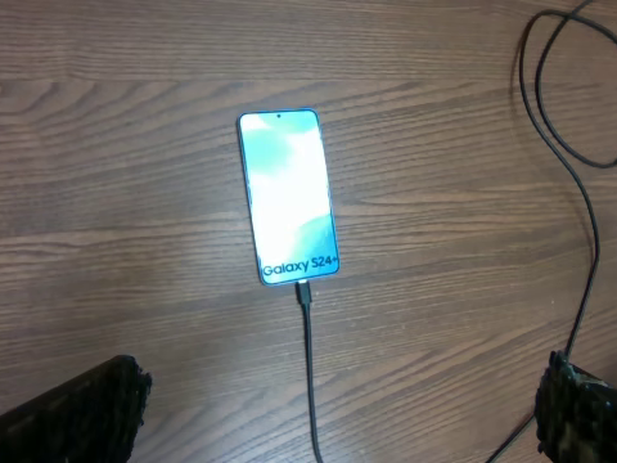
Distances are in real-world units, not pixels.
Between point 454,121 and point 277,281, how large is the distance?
0.842 feet

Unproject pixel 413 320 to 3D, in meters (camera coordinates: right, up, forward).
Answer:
(0.108, -0.092, 0.422)

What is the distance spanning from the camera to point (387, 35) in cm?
42.9

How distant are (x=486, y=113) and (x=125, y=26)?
36.8 centimetres

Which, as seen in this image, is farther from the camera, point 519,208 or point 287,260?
point 519,208

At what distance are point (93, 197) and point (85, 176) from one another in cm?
1.8

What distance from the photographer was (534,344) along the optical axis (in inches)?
17.99

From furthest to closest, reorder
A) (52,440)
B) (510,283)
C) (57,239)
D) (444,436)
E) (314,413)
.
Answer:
(510,283)
(444,436)
(314,413)
(57,239)
(52,440)

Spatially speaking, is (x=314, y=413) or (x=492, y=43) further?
(x=492, y=43)

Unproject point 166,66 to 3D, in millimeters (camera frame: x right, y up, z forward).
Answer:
(-123, 144, 376)

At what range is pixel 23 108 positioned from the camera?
0.35 m

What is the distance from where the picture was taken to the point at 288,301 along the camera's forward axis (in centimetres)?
39.3

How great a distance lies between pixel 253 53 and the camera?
395 millimetres

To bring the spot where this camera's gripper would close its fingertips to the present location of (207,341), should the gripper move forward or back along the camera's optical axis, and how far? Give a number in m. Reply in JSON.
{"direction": "forward", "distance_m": 0.280}

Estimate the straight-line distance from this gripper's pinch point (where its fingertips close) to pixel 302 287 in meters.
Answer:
0.30

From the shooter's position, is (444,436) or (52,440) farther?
(444,436)

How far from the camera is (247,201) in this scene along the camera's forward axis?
15.25 inches

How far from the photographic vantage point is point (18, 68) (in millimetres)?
350

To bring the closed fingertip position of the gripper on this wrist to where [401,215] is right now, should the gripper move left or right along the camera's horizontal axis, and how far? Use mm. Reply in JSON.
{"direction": "right", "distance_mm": 88}

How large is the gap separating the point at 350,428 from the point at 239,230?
0.715ft

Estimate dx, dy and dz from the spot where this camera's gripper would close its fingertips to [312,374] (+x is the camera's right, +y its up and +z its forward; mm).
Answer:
(-3, -101, 300)

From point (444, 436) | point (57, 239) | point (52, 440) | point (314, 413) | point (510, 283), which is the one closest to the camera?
point (52, 440)

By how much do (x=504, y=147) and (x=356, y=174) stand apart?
185 mm

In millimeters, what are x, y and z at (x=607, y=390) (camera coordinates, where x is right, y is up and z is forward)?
(55, -29, 72)

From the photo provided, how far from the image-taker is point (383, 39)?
0.43 m

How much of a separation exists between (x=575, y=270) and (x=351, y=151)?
31.2 centimetres

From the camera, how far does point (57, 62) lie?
35.7 centimetres
